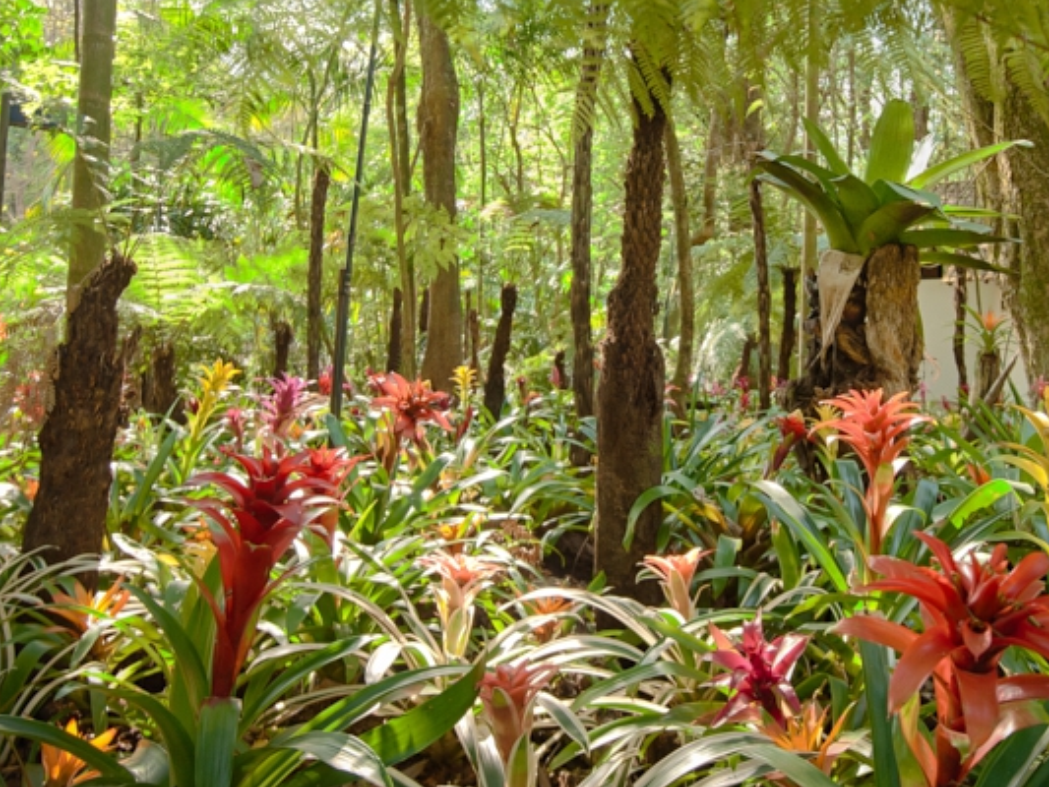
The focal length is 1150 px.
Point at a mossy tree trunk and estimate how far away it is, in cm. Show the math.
Location: (632, 361)
Edges: (620, 593), (652, 85)
Span in pixels = √((652 − 620)² + (593 − 85)²) = 509 px
True span ≈ 91.7 cm
Depth = focal length × true span / span in pixels = 1150 × 91.7 / 509 = 207.2 cm
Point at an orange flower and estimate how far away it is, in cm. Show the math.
Location: (874, 447)
Edges: (870, 390), (880, 549)
Span in pixels = √((880 − 870)² + (549 − 390)²) = 159 px
True span ≈ 22.1 cm
Depth = focal length × true span / span in pixels = 1150 × 22.1 / 159 = 159.8 cm
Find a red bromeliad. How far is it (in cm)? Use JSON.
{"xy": [971, 667], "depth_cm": 95.8}
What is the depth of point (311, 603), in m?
1.764
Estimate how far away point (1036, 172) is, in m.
2.887
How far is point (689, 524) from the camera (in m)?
2.372
